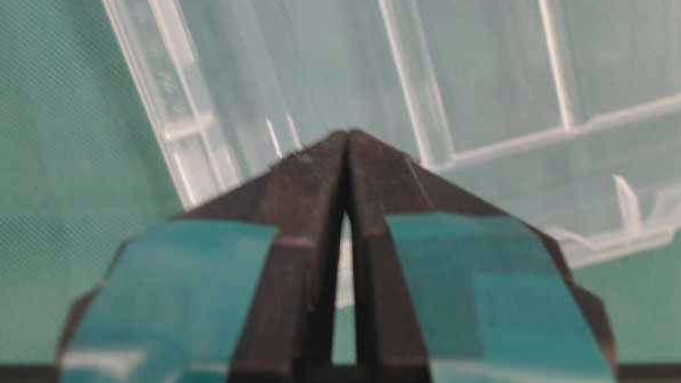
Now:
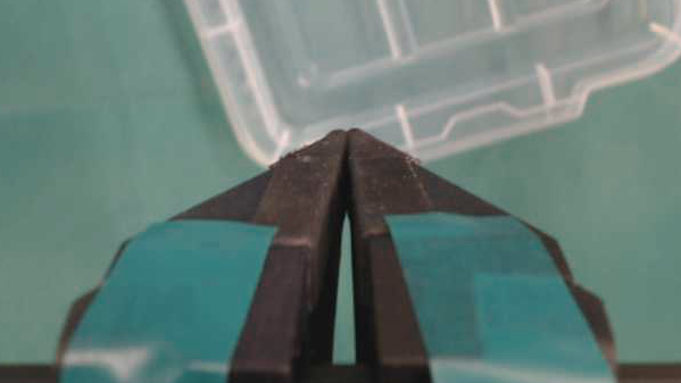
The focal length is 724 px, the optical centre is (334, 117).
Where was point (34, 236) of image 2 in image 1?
out of view
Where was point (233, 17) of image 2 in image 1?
[200, 114]
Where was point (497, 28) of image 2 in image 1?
[566, 129]
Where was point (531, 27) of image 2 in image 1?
[613, 128]
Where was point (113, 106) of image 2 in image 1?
[40, 220]
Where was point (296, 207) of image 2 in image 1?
on the gripper
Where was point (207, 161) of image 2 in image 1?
hidden
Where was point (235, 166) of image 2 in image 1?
hidden
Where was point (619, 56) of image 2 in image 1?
out of view
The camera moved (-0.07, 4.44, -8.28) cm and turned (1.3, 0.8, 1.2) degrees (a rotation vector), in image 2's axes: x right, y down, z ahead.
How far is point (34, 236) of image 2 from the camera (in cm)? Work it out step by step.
In image 1: out of view, so can't triangulate
Estimated depth ≈ 32.4 cm
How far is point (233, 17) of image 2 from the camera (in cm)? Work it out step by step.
In image 1: (200, 114)
Lens distortion: small
Corrected for the turn = (200, 114) rotated by (-1.3, -0.8, -1.2) degrees = (190, 133)
Shift in y = 133 - 17 = 116 px
Pixels from centre = 133 - 117 = 16 px
Depth = (focal length * move down - pixels from centre * move ahead) / shift = (724 * 4.44 - 16 * (-8.28)) / 116 = (3214.56 - (-132.48)) / 116 = 3347.04 / 116 = 28.9 cm
